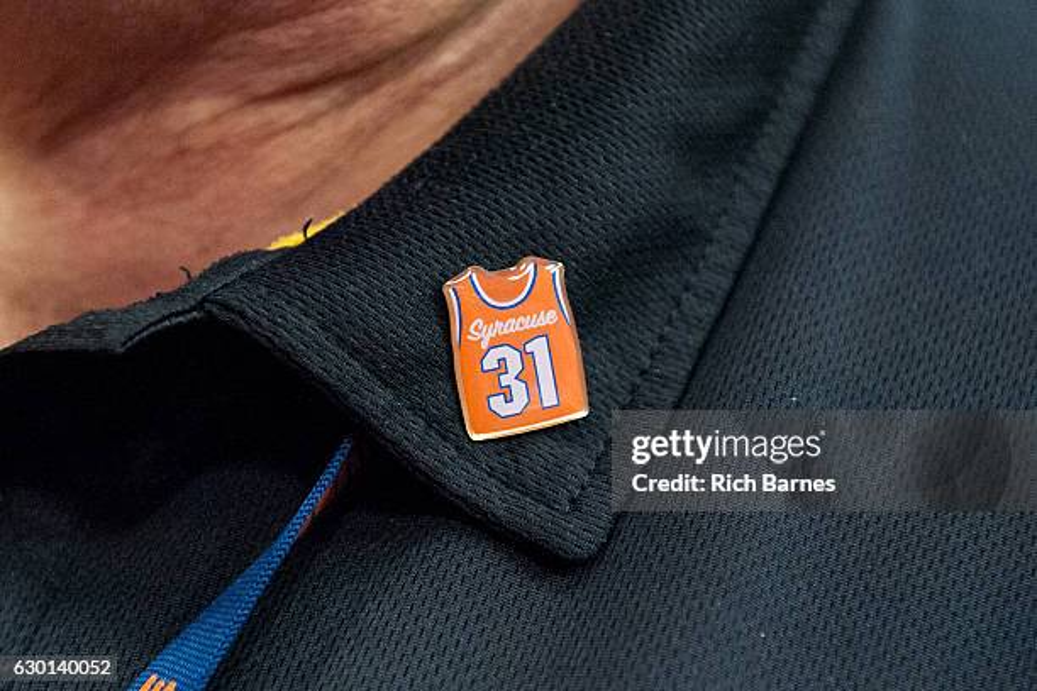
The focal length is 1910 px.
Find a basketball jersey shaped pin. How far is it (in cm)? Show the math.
Pixel: (515, 349)
Edges: (504, 270), (526, 431)
Apparent size = √((526 - 504)² + (431 - 270)²) = 162 px
True size ≈ 2.3 cm
Distance = focal length · true size / apparent size = 1910 · 2.3 / 162 = 27.1 cm
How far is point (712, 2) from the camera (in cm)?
29.5
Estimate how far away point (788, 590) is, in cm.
26.2
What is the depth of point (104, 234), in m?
0.335
